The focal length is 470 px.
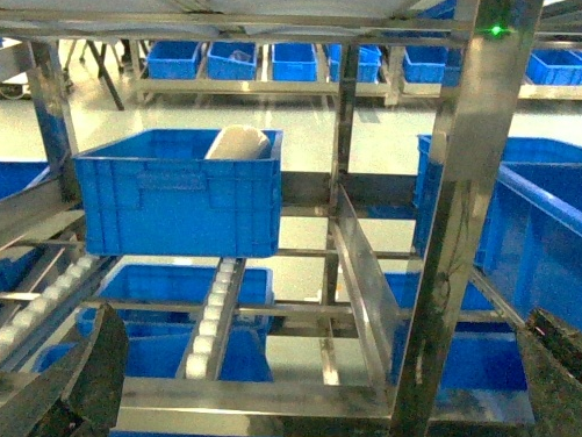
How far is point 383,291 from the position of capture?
64.6 centimetres

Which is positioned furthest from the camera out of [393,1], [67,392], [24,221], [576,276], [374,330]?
[24,221]

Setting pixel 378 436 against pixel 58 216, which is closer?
pixel 378 436

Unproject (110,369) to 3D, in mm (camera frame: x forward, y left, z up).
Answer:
(89, 35, -29)

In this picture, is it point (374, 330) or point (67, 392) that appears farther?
point (374, 330)

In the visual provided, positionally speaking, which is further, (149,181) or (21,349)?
(149,181)

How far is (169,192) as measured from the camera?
0.719 m

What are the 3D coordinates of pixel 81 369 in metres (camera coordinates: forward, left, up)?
(0.081, 0.036, -0.026)

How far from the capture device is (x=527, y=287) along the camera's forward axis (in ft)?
1.911

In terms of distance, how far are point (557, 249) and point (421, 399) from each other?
9.13 inches

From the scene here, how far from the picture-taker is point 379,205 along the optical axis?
1.121 metres

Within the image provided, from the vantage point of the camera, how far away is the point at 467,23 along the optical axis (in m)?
0.280

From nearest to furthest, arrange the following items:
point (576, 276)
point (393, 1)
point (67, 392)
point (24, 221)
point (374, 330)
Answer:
point (67, 392) < point (393, 1) < point (576, 276) < point (374, 330) < point (24, 221)

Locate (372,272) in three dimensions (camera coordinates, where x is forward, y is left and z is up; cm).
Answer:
(71.2, -12.2, -8.2)

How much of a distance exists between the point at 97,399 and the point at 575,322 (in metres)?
0.524

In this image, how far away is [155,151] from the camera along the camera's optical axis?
3.577 ft

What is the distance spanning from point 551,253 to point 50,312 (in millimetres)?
627

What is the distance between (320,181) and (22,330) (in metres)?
0.723

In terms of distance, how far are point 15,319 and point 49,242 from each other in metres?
0.395

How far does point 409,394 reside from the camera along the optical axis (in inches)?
16.88

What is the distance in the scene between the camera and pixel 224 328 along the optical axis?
60.0 cm

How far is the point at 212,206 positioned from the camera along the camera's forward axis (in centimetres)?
72.9
